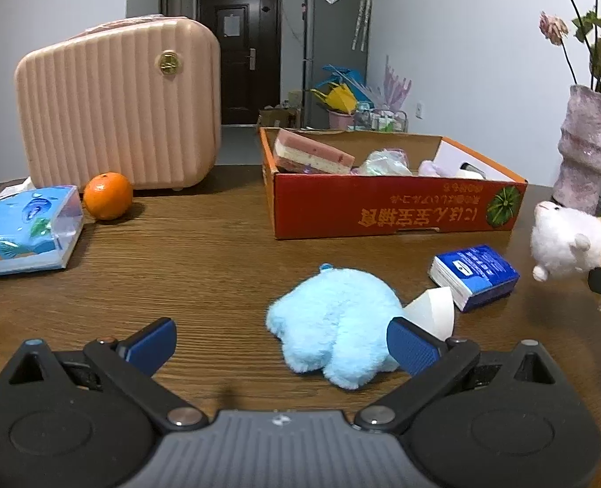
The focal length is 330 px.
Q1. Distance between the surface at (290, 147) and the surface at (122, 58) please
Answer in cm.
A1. 25.1 cm

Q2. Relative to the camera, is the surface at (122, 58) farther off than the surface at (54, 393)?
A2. yes

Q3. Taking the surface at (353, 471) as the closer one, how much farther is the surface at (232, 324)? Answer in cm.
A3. 18.6 cm

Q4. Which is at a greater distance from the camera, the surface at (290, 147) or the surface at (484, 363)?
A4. the surface at (290, 147)

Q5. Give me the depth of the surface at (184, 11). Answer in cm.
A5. 319.0 cm

